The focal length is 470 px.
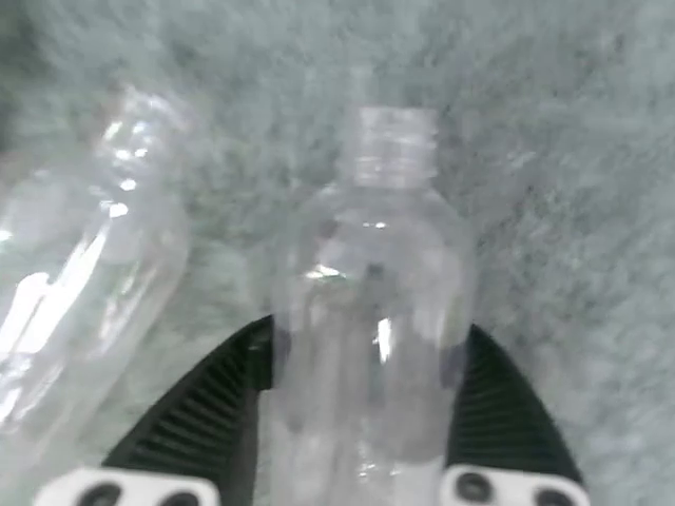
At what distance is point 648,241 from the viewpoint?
0.407ft

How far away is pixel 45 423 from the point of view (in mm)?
140

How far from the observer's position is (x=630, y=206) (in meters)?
0.121

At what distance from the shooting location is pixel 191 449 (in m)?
0.086

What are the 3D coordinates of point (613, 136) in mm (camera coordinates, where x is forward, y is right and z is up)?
(116, 65, 29)

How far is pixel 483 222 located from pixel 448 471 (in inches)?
2.50

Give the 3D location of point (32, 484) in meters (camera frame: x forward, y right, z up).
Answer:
(0.146, -0.097, -0.071)

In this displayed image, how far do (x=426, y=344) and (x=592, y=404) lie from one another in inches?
2.23

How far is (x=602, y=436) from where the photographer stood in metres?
0.140

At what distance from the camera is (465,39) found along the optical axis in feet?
0.361

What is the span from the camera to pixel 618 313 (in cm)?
12.9

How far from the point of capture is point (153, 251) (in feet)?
0.408

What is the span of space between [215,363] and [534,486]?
69 mm

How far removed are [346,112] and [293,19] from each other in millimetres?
23

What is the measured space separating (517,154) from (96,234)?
0.109 metres

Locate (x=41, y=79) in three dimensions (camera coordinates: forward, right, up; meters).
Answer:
(0.113, -0.072, 0.042)

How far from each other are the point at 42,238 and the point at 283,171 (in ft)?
0.215

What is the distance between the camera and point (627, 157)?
11.8 cm
